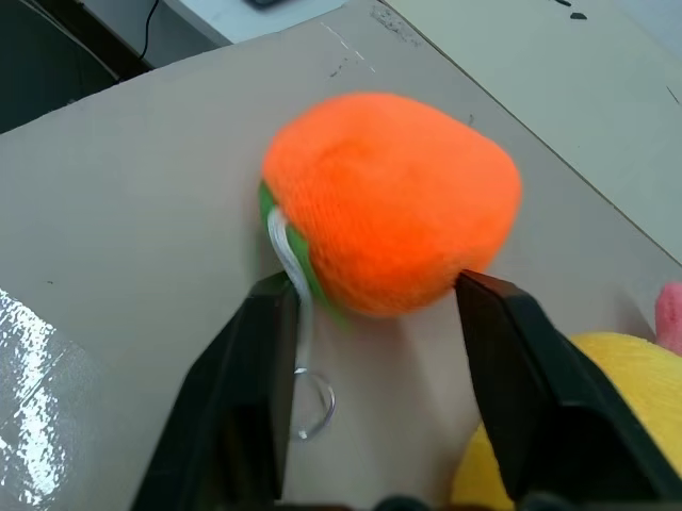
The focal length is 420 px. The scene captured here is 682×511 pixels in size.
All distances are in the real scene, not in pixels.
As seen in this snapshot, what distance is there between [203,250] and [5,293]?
0.046m

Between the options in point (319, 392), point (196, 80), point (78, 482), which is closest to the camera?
point (78, 482)

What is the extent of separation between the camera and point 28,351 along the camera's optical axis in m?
0.094

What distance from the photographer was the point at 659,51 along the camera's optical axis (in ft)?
1.494

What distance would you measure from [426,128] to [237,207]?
61 millimetres

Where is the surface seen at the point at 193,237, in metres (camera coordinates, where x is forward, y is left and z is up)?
(0.121, 0.042, 0.006)

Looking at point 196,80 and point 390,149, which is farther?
point 196,80

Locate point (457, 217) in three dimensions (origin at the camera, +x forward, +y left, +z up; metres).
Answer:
(0.103, -0.028, 0.010)

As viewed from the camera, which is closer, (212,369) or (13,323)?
(212,369)

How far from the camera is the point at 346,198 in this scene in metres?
0.098

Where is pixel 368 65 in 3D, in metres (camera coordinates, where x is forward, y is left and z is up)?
(0.216, -0.014, 0.100)

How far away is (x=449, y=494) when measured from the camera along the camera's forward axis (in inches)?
4.66

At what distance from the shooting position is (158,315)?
0.355ft

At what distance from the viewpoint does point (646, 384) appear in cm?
10.3

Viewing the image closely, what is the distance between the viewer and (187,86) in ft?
0.505

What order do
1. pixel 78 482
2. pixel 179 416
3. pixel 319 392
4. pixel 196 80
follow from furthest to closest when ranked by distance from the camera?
pixel 196 80, pixel 319 392, pixel 78 482, pixel 179 416

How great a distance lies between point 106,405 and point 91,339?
0.054 feet

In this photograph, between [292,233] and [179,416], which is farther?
[292,233]

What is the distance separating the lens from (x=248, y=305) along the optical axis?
86 millimetres

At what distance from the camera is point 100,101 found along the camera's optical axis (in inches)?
5.28

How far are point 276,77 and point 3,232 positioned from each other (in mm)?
118

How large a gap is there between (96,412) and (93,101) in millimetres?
97

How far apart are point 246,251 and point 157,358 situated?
0.037 m
